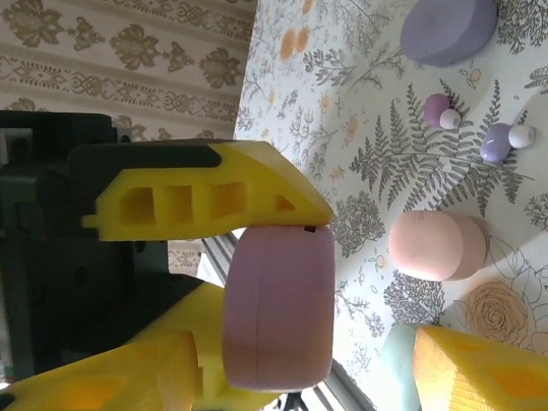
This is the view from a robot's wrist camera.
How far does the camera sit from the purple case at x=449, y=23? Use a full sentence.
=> Measured from the camera, the purple case at x=449, y=23 is 0.228 m away.
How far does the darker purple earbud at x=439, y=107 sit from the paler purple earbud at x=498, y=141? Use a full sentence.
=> The actual distance between the paler purple earbud at x=498, y=141 and the darker purple earbud at x=439, y=107 is close to 0.052 m.
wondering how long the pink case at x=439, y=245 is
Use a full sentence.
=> Lengthwise, the pink case at x=439, y=245 comes in at around 0.057 m.
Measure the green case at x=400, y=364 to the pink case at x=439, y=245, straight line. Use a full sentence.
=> distance from the green case at x=400, y=364 to the pink case at x=439, y=245 is roughly 0.077 m
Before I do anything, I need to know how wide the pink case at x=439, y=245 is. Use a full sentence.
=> The width of the pink case at x=439, y=245 is 0.039 m.
